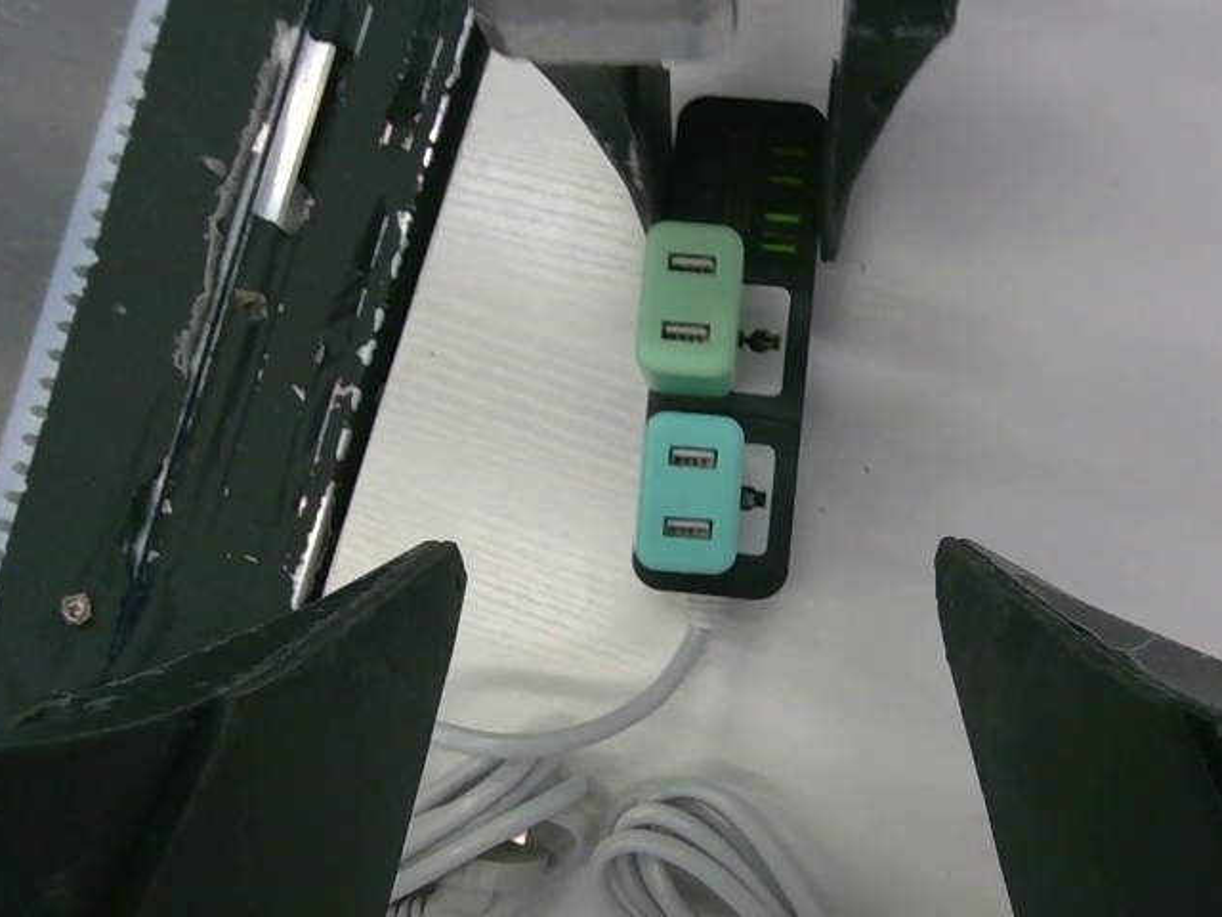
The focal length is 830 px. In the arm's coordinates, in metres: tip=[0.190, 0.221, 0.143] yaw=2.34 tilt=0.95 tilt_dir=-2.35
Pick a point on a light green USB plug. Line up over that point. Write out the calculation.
Light green USB plug: at (692, 249)
Spot straight below the gripper: (707, 540)
Error right in the image ≈ -0.003 m
Error up in the image ≈ 0.076 m
Image right, in the arm's axes = (cos(yaw), sin(yaw)) = (cos(2.34), sin(2.34)) = (-0.696, 0.718)
Image up, in the arm's axes = (-sin(yaw), cos(yaw)) = (-0.718, -0.696)
Move = error right · image right + error up · image up = -0.003 · (-0.696, 0.718) + 0.076 · (-0.718, -0.696) = (-0.052, -0.055) m
New position = tip + move = (0.190, 0.221) + (-0.052, -0.055) = (0.138, 0.166) m
Length of the move = √((-0.052)² + (-0.055)²) = 0.076 m
Lined up before moving (within 0.02 m)? 0.076 ≥ 0.02, so no
